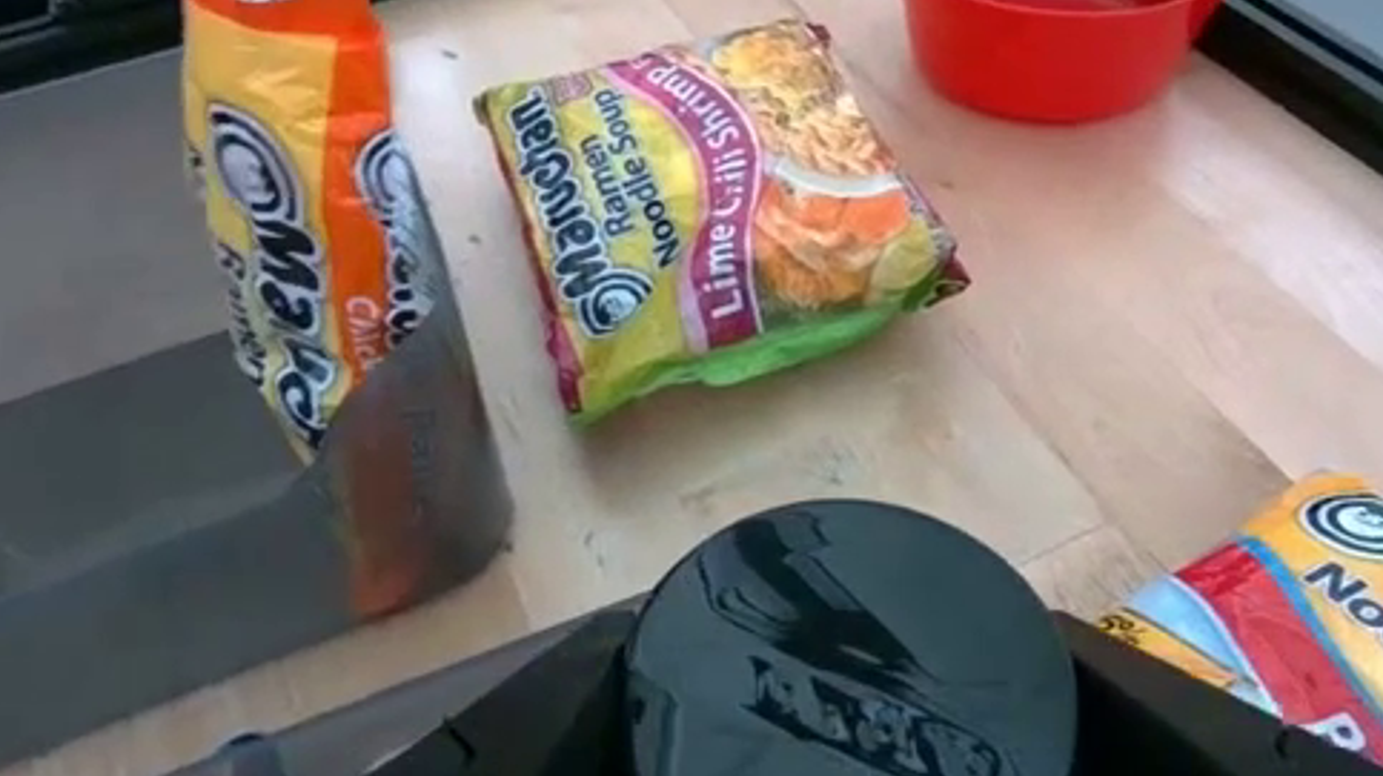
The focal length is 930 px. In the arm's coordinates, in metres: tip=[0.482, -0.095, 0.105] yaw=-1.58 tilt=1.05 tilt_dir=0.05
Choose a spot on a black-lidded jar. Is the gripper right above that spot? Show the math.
Black-lidded jar: pixel (851, 740)
Where the gripper would land: (826, 647)
Gap right in the image ≈ 0.001 m
Gap up in the image ≈ -0.020 m
Image right, in the arm's axes = (cos(yaw), sin(yaw)) = (cos(-1.58), sin(-1.58)) = (-0.009, -1.000)
Image up, in the arm's axes = (-sin(yaw), cos(yaw)) = (1.000, -0.009)
Move = gap right · image right + gap up · image up = 0.001 · (-0.009, -1.000) + (-0.020) · (1.000, -0.009) = (-0.020, -0.001) m
Goal = tip + move = (0.482, -0.095) + (-0.020, -0.001) = (0.462, -0.096) m
Length of the move = √((-0.020)² + (-0.001)²) = 0.02002 m
Lined up (within 0.02 m)? 0.02002 ≥ 0.02, so no
